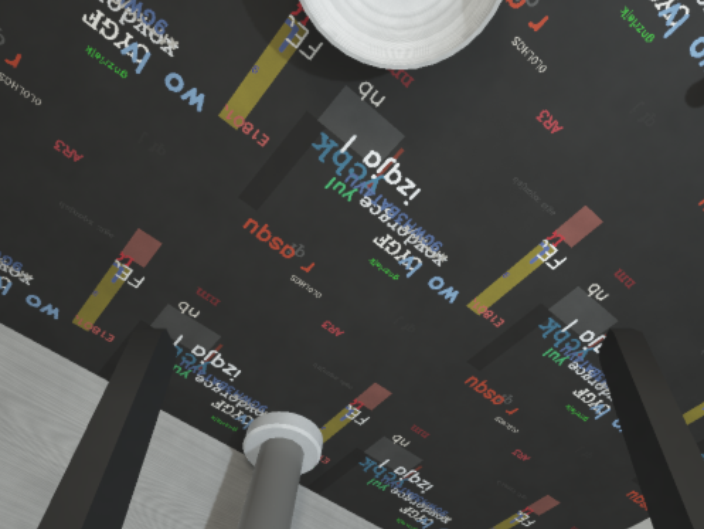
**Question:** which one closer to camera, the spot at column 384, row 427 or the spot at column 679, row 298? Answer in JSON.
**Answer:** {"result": "spot at column 679, row 298"}

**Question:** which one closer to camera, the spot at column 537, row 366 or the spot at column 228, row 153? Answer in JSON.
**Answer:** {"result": "spot at column 228, row 153"}

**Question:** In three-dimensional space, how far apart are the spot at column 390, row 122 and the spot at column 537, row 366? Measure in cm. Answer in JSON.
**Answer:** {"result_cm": 30.4}

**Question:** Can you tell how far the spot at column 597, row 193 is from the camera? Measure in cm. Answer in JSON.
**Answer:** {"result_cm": 42.6}

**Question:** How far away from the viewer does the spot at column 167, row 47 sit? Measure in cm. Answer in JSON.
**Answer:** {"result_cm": 39.6}

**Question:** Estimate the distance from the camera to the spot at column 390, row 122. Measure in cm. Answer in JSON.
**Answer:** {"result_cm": 41.1}

